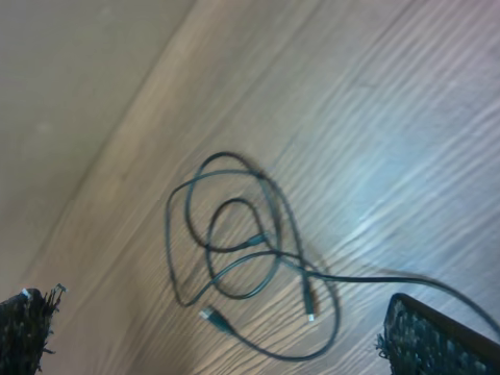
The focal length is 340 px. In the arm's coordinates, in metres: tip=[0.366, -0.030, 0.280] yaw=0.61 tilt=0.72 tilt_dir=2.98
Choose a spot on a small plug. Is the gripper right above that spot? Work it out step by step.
Small plug: pixel (208, 313)
Going straight down, the gripper lands at: (378, 233)
Gap right in the image: about -0.209 m
Gap up in the image: about -0.117 m
Image right, in the arm's axes = (cos(yaw), sin(yaw)) = (cos(0.61), sin(0.61)) = (0.820, 0.573)
Image up, in the arm's axes = (-sin(yaw), cos(yaw)) = (-0.573, 0.820)
Move = gap right * image right + gap up * image up = -0.209 * (0.820, 0.573) + (-0.117) * (-0.573, 0.820) = (-0.104, -0.216) m
Target = tip + move = (0.366, -0.030) + (-0.104, -0.216) = (0.262, -0.246) m
Distance to move = sqrt((-0.104)^2 + (-0.216)^2) = 0.240 m
Lined up (within 0.02 m)? 0.240 >= 0.02, so no
